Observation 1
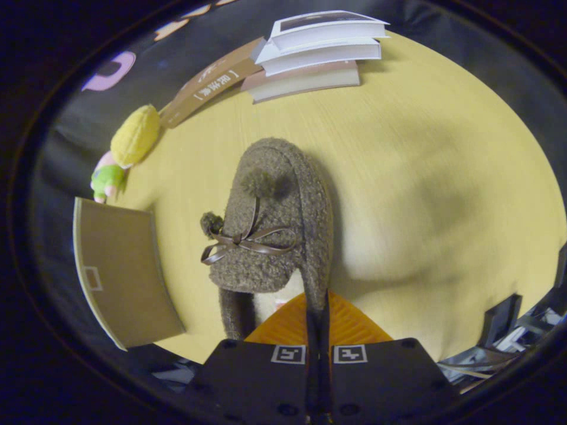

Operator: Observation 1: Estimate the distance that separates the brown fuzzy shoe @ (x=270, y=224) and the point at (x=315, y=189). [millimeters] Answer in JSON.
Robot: {"estimate_mm": 41}
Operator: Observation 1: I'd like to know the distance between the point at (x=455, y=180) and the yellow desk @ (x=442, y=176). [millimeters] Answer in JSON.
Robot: {"estimate_mm": 15}
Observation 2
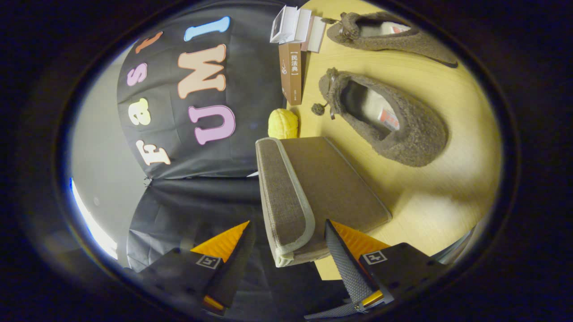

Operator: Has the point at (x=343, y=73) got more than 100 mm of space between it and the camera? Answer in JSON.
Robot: {"estimate": true}
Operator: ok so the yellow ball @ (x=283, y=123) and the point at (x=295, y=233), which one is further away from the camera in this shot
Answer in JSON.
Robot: {"estimate": "yellow ball @ (x=283, y=123)"}
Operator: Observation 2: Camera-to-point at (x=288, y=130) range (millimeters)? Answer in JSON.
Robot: {"estimate_mm": 535}
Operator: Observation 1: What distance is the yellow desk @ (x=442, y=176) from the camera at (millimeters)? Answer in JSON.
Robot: {"estimate_mm": 133}
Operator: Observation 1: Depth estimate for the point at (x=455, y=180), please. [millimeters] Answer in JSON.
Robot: {"estimate_mm": 126}
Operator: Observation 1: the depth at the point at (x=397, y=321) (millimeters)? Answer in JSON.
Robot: {"estimate_mm": 130}
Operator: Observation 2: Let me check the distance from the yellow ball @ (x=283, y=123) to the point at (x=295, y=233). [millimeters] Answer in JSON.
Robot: {"estimate_mm": 462}
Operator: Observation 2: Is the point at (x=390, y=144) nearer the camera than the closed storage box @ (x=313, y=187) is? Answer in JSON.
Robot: {"estimate": true}
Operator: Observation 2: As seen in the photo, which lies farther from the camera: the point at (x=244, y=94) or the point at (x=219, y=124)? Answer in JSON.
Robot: {"estimate": "point at (x=219, y=124)"}
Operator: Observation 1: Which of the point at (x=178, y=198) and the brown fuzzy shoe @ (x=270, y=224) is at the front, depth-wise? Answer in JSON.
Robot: {"estimate": "brown fuzzy shoe @ (x=270, y=224)"}
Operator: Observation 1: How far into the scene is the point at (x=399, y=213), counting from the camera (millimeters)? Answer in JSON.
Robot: {"estimate_mm": 148}
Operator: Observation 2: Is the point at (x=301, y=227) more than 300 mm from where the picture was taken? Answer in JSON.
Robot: {"estimate": false}
